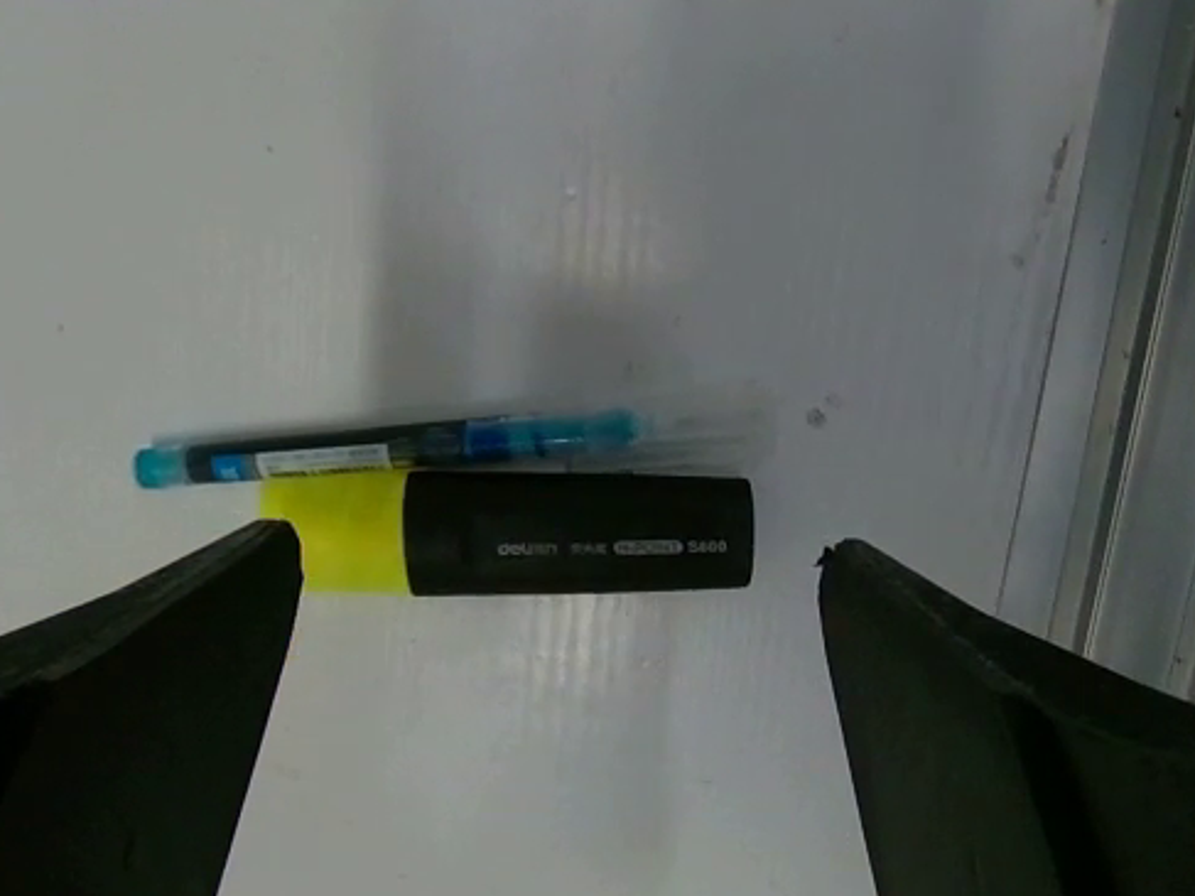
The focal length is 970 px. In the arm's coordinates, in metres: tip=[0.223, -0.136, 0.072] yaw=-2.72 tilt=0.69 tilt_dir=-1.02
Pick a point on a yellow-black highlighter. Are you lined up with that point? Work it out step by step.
Yellow-black highlighter: pixel (379, 531)
Going straight down, the gripper lands at: (593, 478)
Gap right in the picture ≈ -0.044 m
Gap up in the picture ≈ -0.011 m
Picture right, in the arm's axes = (cos(yaw), sin(yaw)) = (cos(-2.72), sin(-2.72)) = (-0.912, -0.409)
Picture up, in the arm's axes = (-sin(yaw), cos(yaw)) = (0.409, -0.912)
Move = gap right × picture right + gap up × picture up = -0.044 × (-0.912, -0.409) + (-0.011) × (0.409, -0.912) = (0.036, 0.028) m
New position = tip + move = (0.223, -0.136) + (0.036, 0.028) = (0.259, -0.108) m
Length of the move = √(0.036² + 0.028²) = 0.046 m
Lined up (within 0.02 m)? 0.046 ≥ 0.02, so no
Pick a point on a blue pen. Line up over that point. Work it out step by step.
Blue pen: pixel (509, 438)
Going straight down, the gripper lands at: (593, 478)
Gap right in the picture ≈ -0.018 m
Gap up in the picture ≈ 0.008 m
Picture right, in the arm's axes = (cos(yaw), sin(yaw)) = (cos(-2.72), sin(-2.72)) = (-0.912, -0.409)
Picture up, in the arm's axes = (-sin(yaw), cos(yaw)) = (0.409, -0.912)
Move = gap right × picture right + gap up × picture up = -0.018 × (-0.912, -0.409) + 0.008 × (0.409, -0.912) = (0.020, 0.000) m
New position = tip + move = (0.223, -0.136) + (0.020, 0.000) = (0.243, -0.136) m
Length of the move = √(0.020² + 0.000²) = 0.02000 m
Already lined up (within 0.02 m)? 0.02000 ≥ 0.02, so no
